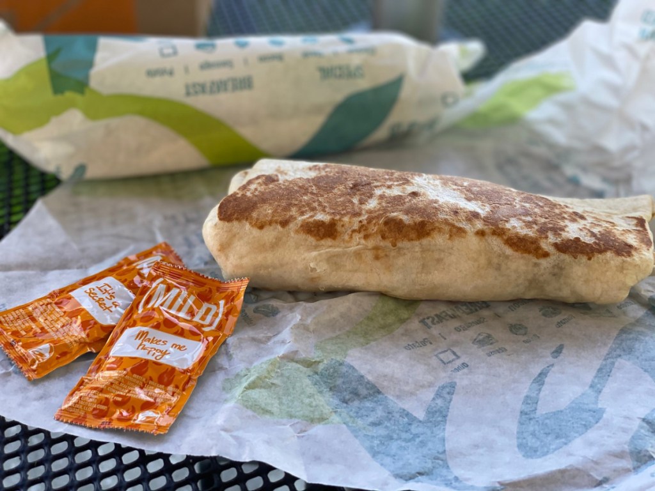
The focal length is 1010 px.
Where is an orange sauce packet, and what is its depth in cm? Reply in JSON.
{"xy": [157, 351], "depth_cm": 35.1}
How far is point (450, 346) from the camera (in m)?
0.36
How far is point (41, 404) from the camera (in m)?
0.34
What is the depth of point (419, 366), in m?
0.35
